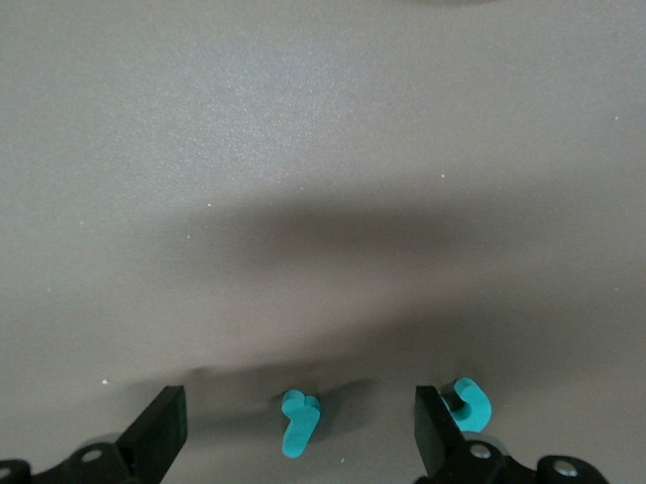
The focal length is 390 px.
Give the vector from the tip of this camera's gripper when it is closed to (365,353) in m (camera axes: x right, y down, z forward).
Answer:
(0.027, -0.017, 0.001)

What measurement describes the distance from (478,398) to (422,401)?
0.042m

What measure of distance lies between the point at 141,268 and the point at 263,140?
7.0cm

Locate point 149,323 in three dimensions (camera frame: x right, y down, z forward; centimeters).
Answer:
(-7.2, 3.1, 15.9)

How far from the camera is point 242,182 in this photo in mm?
150

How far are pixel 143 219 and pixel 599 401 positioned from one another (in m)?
0.211

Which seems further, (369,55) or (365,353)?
(365,353)

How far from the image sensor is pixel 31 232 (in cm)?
15.0

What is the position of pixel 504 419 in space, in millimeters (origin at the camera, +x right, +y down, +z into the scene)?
(80, 78, 174)

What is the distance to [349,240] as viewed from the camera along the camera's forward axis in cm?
15.6

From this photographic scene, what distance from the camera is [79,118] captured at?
0.473 ft

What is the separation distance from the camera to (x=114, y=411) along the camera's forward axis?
165mm

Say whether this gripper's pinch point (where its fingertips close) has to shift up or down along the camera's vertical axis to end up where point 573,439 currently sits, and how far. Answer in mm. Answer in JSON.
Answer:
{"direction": "down", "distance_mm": 26}

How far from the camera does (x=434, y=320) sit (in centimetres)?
16.4

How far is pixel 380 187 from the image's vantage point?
153 millimetres

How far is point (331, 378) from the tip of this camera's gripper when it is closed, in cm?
1.4

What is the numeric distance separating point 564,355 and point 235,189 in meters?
0.157

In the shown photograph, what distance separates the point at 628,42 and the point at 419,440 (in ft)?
0.550

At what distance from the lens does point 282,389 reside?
16.6 cm

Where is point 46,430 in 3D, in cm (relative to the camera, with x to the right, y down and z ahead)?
(-11.8, 7.8, 16.5)

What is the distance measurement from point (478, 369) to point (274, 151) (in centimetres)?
12.6

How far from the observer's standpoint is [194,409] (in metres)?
0.166

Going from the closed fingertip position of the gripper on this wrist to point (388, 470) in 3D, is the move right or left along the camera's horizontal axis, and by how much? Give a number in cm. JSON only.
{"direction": "right", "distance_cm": 3.8}
